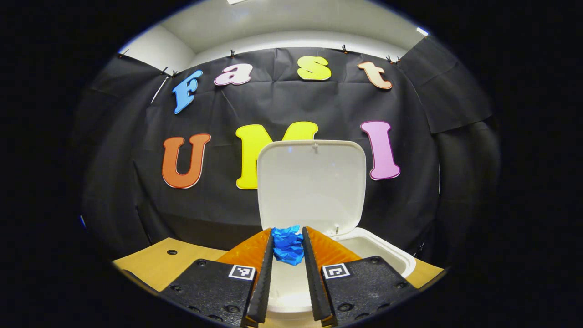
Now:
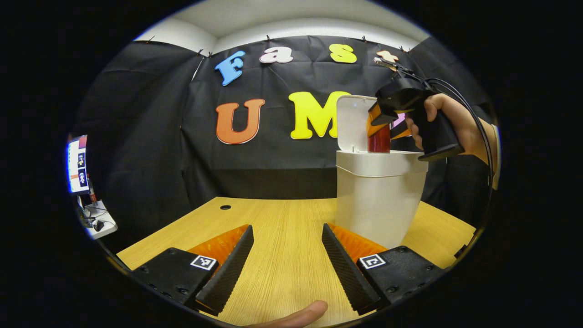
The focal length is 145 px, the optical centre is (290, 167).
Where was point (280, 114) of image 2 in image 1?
[225, 155]
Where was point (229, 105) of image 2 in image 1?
[176, 139]
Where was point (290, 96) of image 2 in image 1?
[238, 131]
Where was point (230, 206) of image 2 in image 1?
[177, 251]
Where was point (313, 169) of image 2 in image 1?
hidden
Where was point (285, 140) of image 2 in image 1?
[230, 189]
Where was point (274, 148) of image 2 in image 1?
[218, 197]
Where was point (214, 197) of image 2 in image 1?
[166, 238]
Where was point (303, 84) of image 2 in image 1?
[256, 113]
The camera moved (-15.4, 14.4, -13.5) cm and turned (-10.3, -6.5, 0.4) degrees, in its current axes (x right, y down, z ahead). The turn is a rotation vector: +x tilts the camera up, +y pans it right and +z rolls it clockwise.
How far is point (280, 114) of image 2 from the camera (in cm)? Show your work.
In image 1: (225, 155)
Lens distortion: too large to triangulate
Estimated depth ≈ 69.6 cm
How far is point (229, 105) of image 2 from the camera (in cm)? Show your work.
In image 1: (176, 139)
Lens distortion: too large to triangulate
Estimated depth ≈ 68.6 cm
